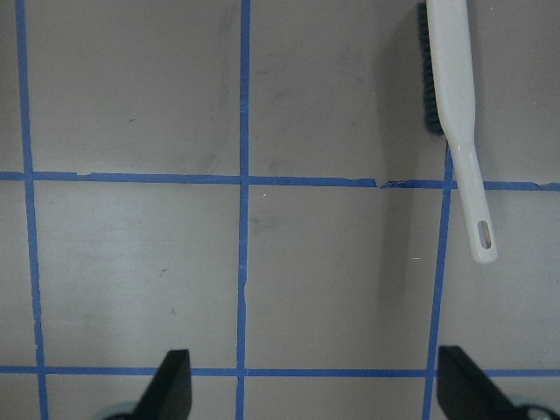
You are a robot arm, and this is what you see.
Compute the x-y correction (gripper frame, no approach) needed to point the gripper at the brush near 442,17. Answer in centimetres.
The gripper should go 14.8 centimetres right and 22.8 centimetres up.
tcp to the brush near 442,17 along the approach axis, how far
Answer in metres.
Still 0.267 metres.
